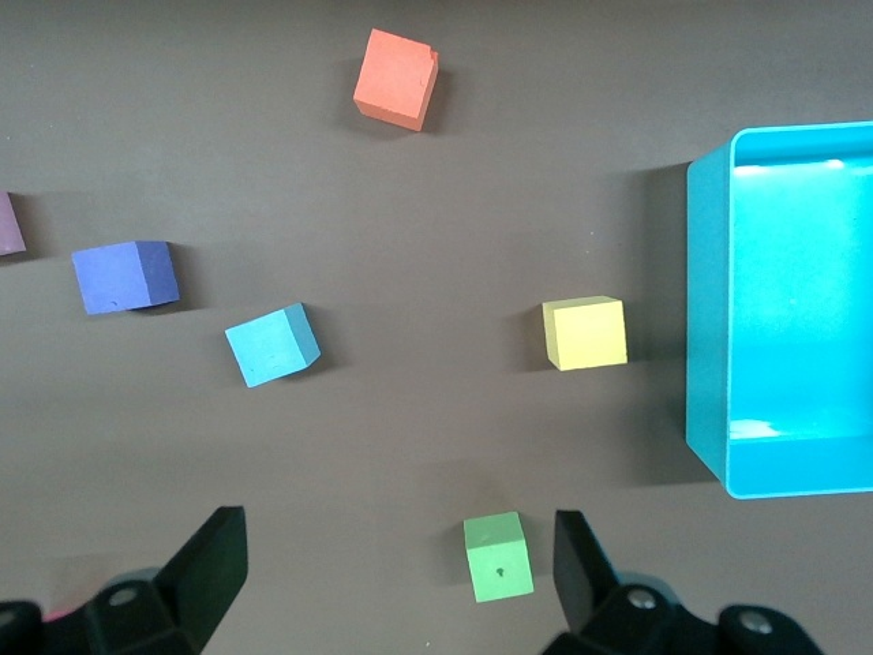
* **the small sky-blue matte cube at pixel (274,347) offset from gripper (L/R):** Left: 14 cm
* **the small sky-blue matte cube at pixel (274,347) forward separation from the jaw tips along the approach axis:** 33 cm
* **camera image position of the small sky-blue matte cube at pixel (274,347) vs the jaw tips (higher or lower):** Higher
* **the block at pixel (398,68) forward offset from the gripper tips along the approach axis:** 32 cm
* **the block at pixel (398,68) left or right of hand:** Left
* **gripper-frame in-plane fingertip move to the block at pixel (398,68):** Left: 2 cm; up: 25 cm
